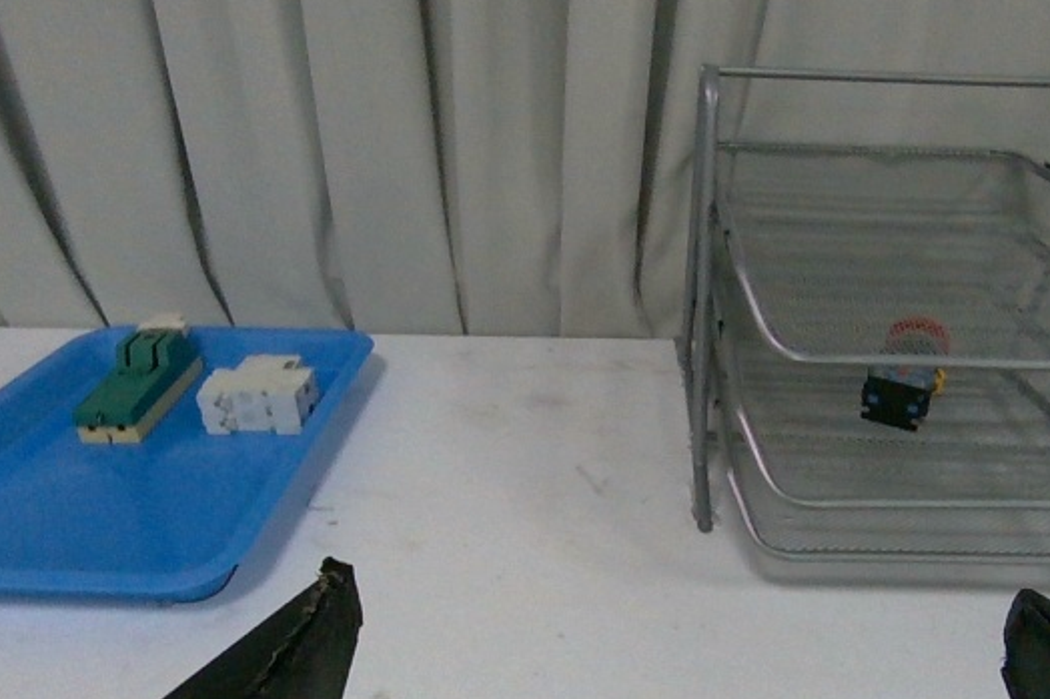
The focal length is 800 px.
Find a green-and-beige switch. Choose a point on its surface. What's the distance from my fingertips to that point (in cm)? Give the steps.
Where the fingertips would meet: pixel (666, 582), depth ≈ 10.2 cm
Green-and-beige switch: pixel (137, 379), depth ≈ 61.4 cm
Forward = object depth − fingertip depth = 61.4 − 10.2 = 51.2 cm
Right of the fingertips ≈ -36.4 cm
Down from the fingertips ≈ -4.8 cm
Total distance = √(forward² + right² + down²) = √(51.2² + (-36.4)² + (-4.8)²) = 63.0 cm
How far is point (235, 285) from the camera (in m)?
0.722
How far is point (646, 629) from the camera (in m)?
0.441
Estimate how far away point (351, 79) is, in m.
0.609
